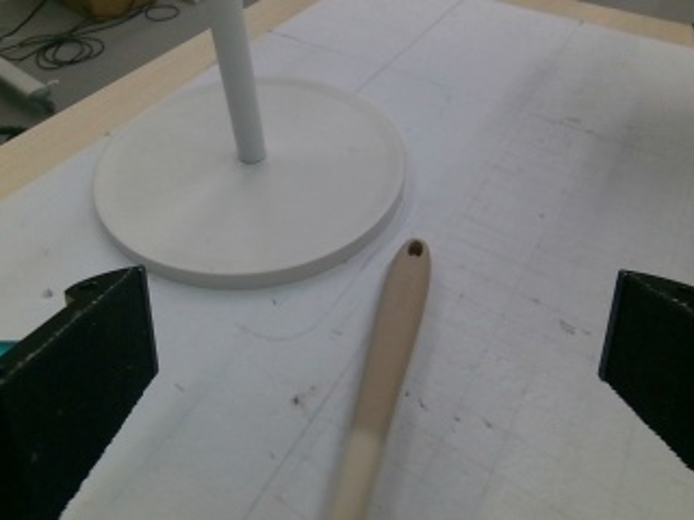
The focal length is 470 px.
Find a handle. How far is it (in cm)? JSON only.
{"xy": [397, 319], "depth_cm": 23.4}
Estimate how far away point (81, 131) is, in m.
0.387
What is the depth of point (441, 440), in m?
0.212
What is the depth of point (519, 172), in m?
0.330
